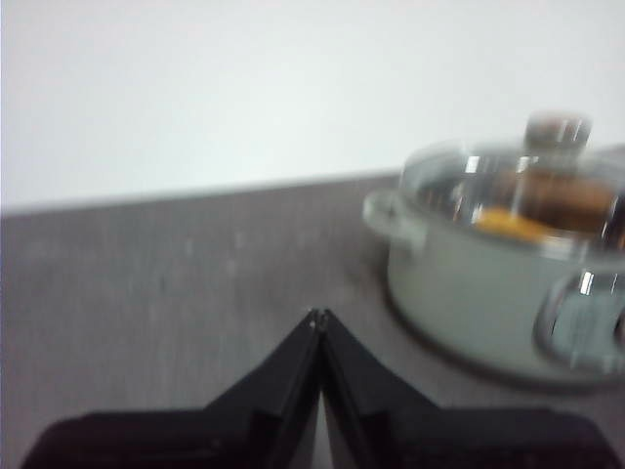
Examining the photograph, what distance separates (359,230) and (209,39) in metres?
0.359

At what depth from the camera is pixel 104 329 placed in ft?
1.402

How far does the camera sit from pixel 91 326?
430mm

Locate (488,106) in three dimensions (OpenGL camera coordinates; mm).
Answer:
(318, 241, -838)

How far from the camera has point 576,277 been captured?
28.3 cm

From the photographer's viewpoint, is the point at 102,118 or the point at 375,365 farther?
the point at 102,118

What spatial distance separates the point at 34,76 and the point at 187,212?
0.903 ft

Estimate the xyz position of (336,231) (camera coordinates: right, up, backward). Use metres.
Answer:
(0.023, 0.005, -0.606)

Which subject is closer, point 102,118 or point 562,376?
point 562,376

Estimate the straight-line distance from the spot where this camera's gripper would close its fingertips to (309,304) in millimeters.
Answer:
329

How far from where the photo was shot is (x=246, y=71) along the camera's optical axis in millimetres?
689

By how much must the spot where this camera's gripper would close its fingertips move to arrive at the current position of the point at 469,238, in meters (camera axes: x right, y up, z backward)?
(0.106, 0.024, -0.182)

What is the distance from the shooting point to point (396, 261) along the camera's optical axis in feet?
1.332

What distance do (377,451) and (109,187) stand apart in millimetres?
740

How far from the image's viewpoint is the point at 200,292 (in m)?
0.480

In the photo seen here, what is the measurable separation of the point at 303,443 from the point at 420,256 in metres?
0.277

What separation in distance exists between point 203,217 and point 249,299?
22.4 cm

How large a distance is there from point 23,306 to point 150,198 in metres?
0.287

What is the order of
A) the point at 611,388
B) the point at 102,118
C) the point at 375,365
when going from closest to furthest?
the point at 375,365
the point at 611,388
the point at 102,118

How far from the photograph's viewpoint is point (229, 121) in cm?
71.5

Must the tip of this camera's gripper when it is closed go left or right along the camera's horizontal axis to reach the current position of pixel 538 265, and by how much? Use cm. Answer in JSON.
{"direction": "right", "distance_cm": 14.2}

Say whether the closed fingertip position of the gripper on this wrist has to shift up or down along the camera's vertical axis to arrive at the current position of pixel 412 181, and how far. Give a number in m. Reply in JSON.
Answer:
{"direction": "up", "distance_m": 0.076}

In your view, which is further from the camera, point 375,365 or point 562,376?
point 562,376

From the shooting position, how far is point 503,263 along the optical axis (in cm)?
30.2

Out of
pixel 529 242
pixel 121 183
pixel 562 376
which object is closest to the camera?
pixel 529 242

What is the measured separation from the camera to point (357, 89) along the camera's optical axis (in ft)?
2.463

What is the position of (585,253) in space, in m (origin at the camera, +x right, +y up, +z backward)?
(0.166, -0.012, -0.278)
